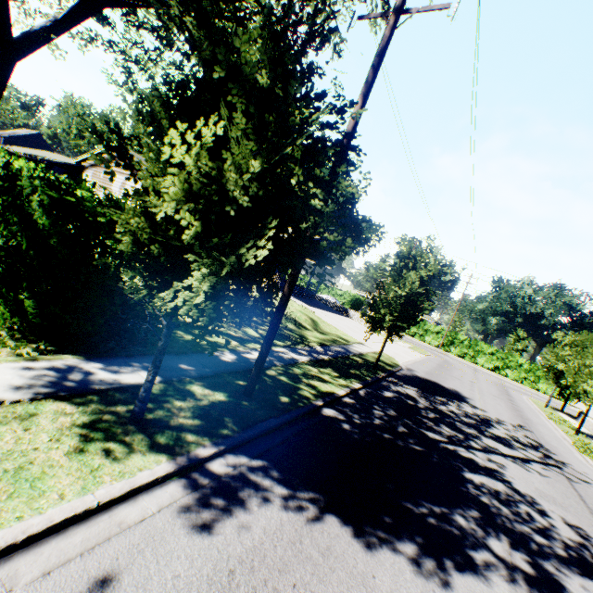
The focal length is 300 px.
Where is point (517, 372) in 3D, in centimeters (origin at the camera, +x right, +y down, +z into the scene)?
(2991, 1034, 4012)

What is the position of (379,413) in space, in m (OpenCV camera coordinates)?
(2.62, 3.70, 9.36)

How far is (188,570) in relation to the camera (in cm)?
301

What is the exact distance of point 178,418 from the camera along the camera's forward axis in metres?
5.13

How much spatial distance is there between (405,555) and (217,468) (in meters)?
2.99

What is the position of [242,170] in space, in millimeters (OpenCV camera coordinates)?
(-601, -1403, 3289)

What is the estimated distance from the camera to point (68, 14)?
774 centimetres

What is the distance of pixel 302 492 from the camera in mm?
4699

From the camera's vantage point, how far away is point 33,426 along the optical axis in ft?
12.6

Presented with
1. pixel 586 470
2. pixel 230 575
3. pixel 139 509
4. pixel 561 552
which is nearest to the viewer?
pixel 230 575

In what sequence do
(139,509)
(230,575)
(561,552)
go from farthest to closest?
1. (561,552)
2. (139,509)
3. (230,575)

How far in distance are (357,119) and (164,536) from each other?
19.2 ft

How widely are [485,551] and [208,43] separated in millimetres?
8608

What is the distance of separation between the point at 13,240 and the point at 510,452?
15.5m

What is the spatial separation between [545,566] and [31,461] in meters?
8.07

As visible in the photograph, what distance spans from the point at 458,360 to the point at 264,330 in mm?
34753

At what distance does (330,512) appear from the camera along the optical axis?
450 centimetres

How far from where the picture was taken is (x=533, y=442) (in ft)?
42.8

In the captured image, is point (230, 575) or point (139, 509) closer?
point (230, 575)

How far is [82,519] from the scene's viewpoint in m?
3.10

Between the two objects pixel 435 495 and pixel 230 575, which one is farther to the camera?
pixel 435 495

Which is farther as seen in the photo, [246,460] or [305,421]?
[305,421]

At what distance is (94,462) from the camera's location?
144 inches
